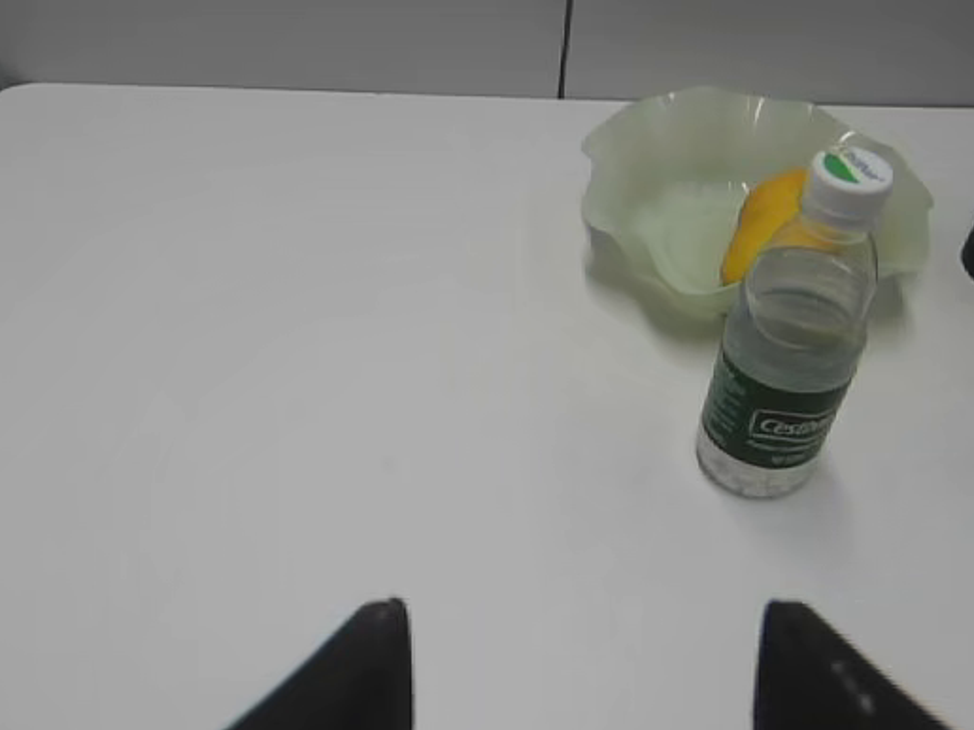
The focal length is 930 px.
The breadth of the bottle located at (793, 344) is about 5.5 cm.
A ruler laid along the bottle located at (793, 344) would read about 16.9 cm.
